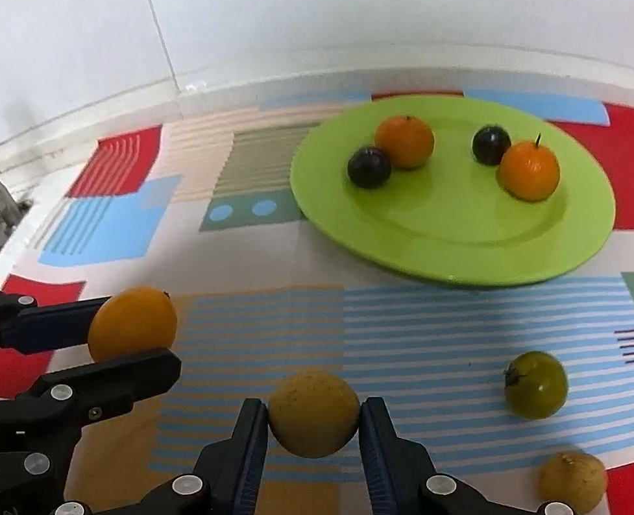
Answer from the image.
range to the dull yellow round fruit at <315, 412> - 102 mm
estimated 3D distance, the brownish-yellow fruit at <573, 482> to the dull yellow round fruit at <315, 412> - 97 mm
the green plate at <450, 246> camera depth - 206 mm
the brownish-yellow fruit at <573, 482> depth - 101 mm
